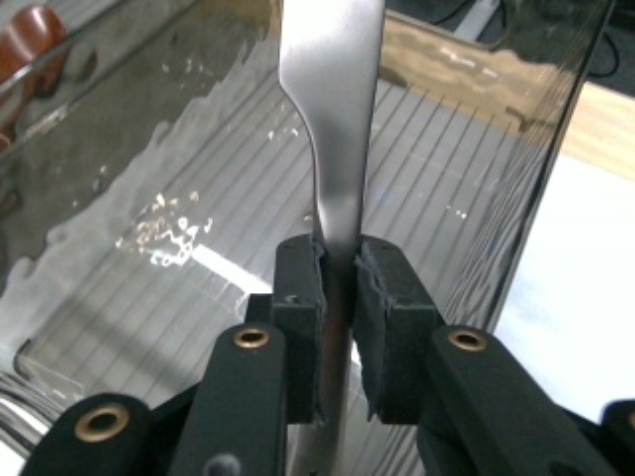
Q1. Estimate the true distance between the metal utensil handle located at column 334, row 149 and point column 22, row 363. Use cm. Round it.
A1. 17

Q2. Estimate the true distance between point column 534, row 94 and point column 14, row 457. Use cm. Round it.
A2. 30

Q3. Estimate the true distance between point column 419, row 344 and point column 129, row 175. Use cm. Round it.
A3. 19

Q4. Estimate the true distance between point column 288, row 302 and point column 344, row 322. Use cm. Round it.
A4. 3

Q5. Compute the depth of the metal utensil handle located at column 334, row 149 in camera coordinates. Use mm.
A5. 88

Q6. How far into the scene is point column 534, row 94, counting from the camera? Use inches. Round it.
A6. 10

